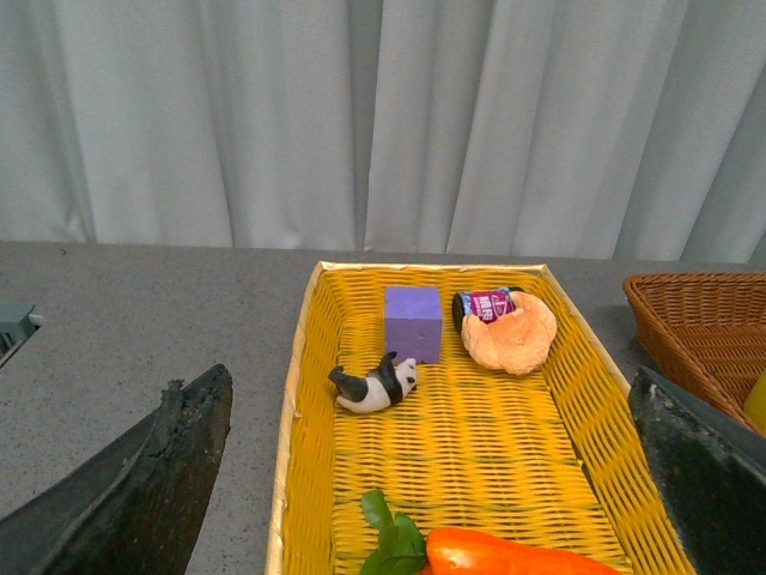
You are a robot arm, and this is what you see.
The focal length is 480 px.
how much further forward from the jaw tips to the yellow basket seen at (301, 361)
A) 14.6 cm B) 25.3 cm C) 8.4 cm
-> B
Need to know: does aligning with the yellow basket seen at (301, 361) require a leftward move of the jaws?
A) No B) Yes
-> B
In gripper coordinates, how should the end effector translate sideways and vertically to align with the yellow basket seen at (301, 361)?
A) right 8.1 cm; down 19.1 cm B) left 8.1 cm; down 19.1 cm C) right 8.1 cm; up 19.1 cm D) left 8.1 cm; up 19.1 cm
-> B
